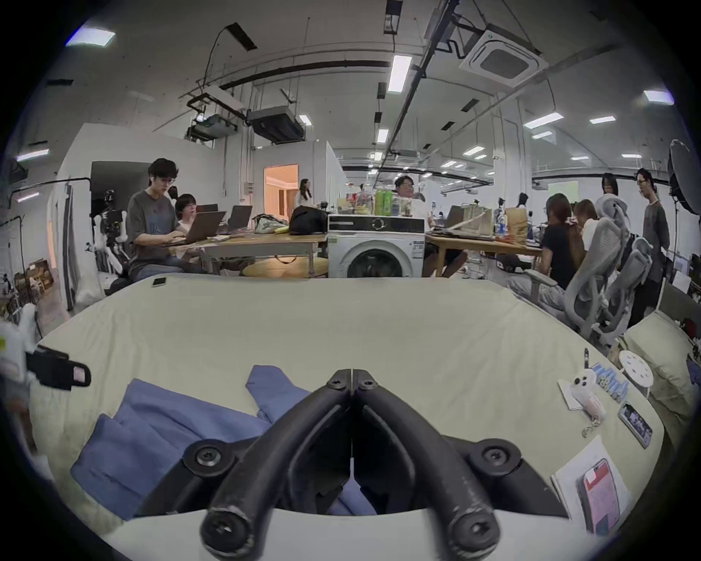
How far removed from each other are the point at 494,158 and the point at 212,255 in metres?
7.41

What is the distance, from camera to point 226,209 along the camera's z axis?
16.694ft

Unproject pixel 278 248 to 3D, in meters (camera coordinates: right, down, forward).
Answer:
(-0.435, -0.197, 1.206)

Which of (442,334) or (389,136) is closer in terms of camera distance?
(442,334)

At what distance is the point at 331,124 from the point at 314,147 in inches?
81.65

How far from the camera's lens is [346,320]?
56.4cm

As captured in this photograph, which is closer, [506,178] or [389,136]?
[506,178]

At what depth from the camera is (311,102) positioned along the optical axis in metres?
5.31

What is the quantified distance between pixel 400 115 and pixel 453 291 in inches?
233.23

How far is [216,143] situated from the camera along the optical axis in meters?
4.36

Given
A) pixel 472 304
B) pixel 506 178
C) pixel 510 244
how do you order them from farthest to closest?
pixel 506 178
pixel 510 244
pixel 472 304

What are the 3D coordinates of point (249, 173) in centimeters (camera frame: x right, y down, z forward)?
(-302.8, -323.1, 526.1)

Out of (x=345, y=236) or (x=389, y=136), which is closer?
(x=345, y=236)

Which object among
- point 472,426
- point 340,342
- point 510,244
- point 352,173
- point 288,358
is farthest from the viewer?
point 352,173

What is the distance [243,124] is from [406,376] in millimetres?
6900

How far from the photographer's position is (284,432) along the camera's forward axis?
0.06m

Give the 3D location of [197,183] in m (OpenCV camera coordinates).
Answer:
(-3.966, -2.522, 4.039)

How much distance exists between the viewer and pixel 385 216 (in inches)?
45.41

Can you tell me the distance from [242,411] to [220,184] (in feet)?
21.48

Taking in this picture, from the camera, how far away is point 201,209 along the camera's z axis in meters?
3.93

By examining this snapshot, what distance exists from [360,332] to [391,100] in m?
7.93

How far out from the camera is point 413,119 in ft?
20.17

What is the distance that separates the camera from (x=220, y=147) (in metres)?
4.45
